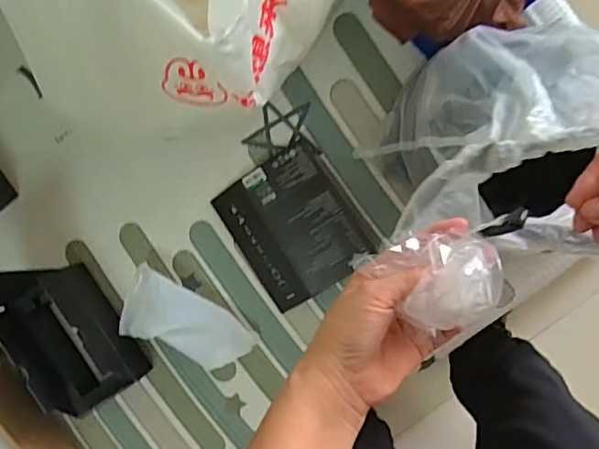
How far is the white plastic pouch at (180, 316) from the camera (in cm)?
75.1
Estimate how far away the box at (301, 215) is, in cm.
72.9
